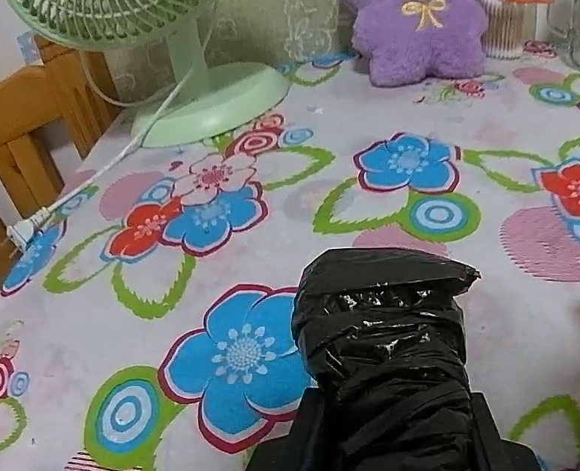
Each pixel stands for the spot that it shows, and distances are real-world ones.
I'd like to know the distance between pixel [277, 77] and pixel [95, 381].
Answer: ~35.2 cm
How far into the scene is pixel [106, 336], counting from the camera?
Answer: ~24.4 cm
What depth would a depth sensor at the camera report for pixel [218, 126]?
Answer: ~41.5 cm
